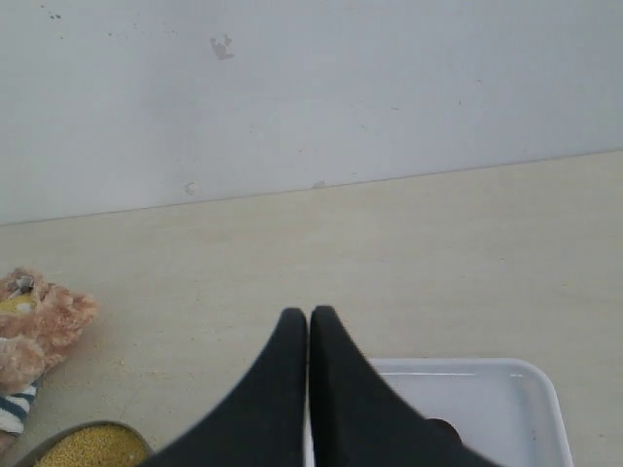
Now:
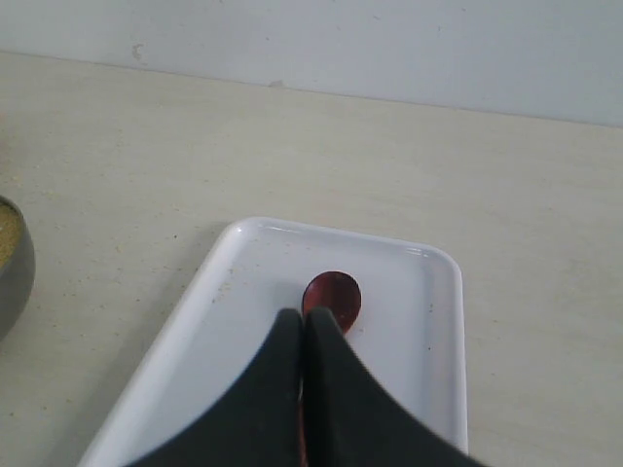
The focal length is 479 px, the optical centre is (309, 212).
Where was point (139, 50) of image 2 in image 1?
[191, 189]
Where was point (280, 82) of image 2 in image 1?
[323, 183]
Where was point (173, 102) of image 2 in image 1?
[233, 233]
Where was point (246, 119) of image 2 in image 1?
[302, 236]
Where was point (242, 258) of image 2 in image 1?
hidden
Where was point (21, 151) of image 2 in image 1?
[120, 328]
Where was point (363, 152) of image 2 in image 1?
[421, 249]
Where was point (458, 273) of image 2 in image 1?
[553, 390]
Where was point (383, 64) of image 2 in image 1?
[415, 145]
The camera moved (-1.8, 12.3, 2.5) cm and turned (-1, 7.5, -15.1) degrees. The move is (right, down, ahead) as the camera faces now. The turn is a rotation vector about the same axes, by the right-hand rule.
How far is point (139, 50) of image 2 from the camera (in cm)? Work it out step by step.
In image 1: (191, 189)
Lens distortion: small
Corrected for the turn = (191, 189) rotated by (1, -7.5, 15.1) degrees = (134, 140)
Disparity in y = 140 - 50 = 90 px
Pixels from centre = 140 - 212 = -72 px
Depth = (focal length * move down - pixels from centre * move ahead) / disparity = (479 * 12.3 - (-72) * 2.5) / 90 = (5891.7 - (-180)) / 90 = 6071.7 / 90 = 67.5 cm
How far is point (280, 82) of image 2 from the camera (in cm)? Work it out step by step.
In image 1: (323, 183)
Lens distortion: small
Corrected for the turn = (323, 183) rotated by (1, -7.5, 15.1) degrees = (269, 171)
Disparity in y = 171 - 82 = 89 px
Pixels from centre = 171 - 212 = -41 px
Depth = (focal length * move down - pixels from centre * move ahead) / disparity = (479 * 12.3 - (-41) * 2.5) / 89 = (5891.7 - (-102.5)) / 89 = 5994.2 / 89 = 67.4 cm
